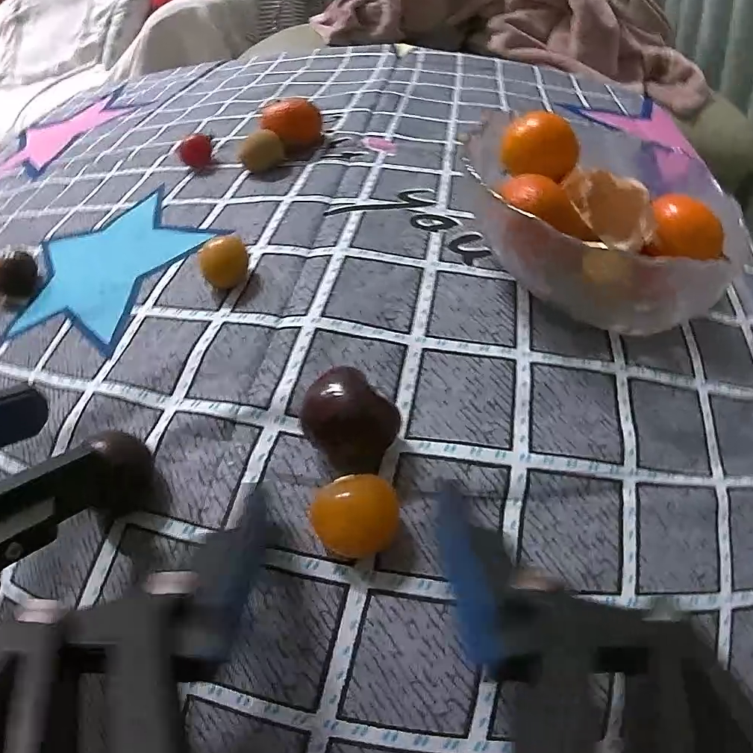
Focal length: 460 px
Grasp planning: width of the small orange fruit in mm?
23
